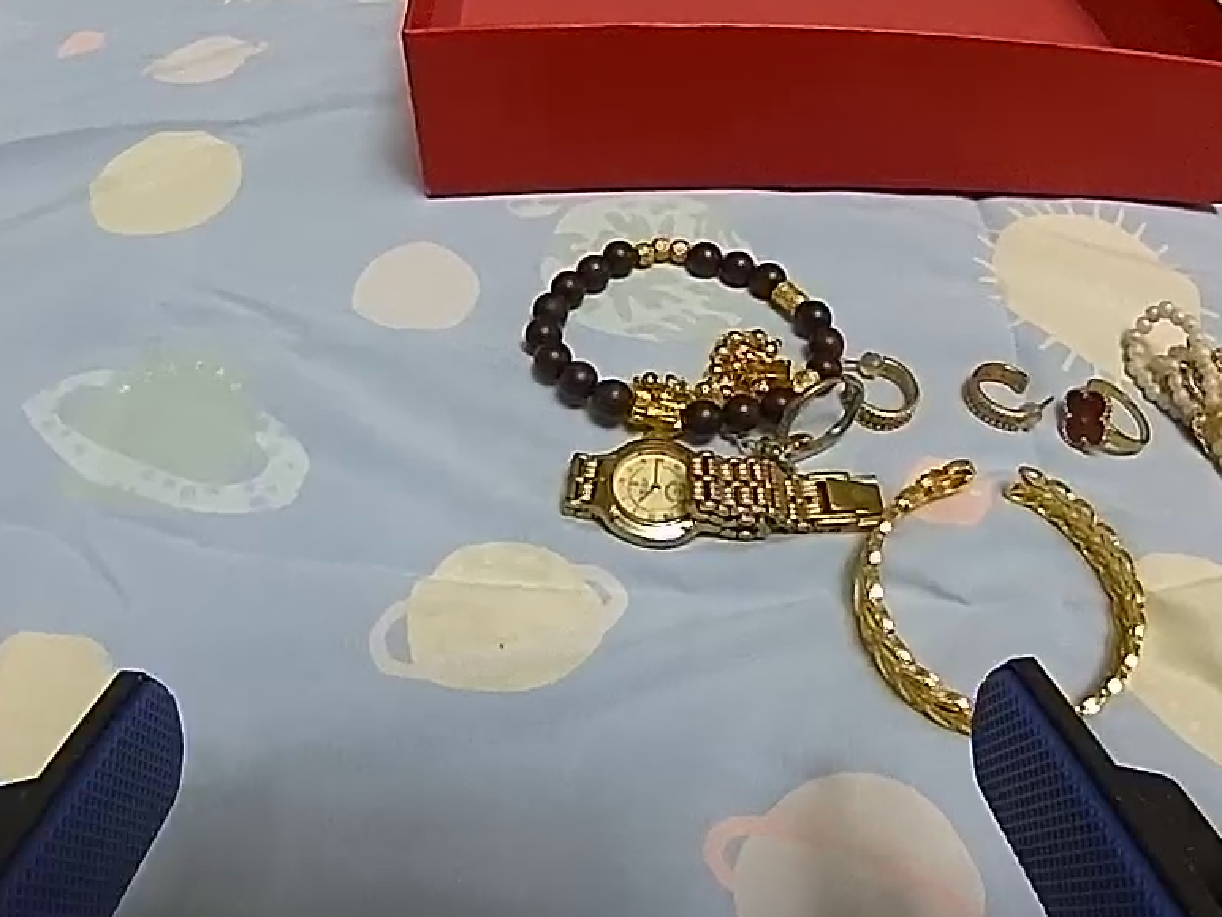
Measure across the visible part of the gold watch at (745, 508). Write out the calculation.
Actual size: about 5.7 cm
Opposite edges: (566, 474), (857, 529)
Size in pixels = sqrt((857 - 566)^2 + (529 - 474)^2) = 296 px
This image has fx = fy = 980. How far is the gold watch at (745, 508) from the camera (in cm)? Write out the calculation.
Depth = focal length * actual size / size in pixels = 980 * 5.7 / 296 = 18.9 cm
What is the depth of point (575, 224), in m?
0.239
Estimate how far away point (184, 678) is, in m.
0.163
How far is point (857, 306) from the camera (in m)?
0.223
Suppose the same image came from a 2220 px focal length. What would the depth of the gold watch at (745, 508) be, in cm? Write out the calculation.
Depth = focal length * actual size / size in pixels = 2220 * 5.7 / 296 = 42.8 cm
